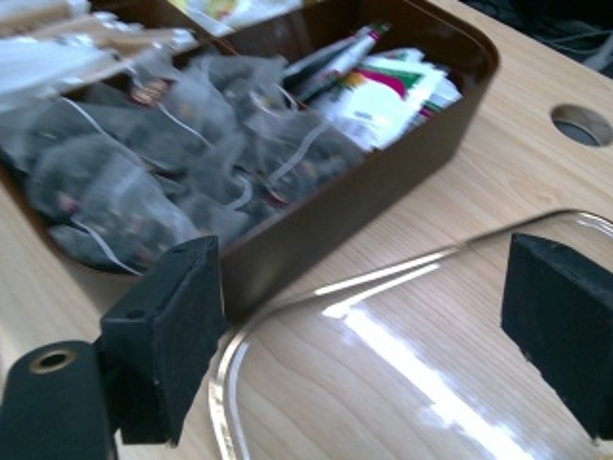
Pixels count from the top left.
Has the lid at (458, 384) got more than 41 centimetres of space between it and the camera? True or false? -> false
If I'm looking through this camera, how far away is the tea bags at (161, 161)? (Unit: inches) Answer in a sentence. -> Measured from the camera, the tea bags at (161, 161) is 6.9 inches away.
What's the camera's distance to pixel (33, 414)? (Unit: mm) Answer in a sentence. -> From where the picture was taken, pixel (33, 414) is about 52 millimetres away.
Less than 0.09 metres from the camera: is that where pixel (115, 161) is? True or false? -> false
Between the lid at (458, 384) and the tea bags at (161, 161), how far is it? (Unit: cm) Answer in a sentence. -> Going straight from the tea bags at (161, 161) to the lid at (458, 384) covers 16.2 centimetres.
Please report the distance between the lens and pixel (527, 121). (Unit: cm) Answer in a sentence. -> The camera sees pixel (527, 121) at a depth of 30.2 centimetres.
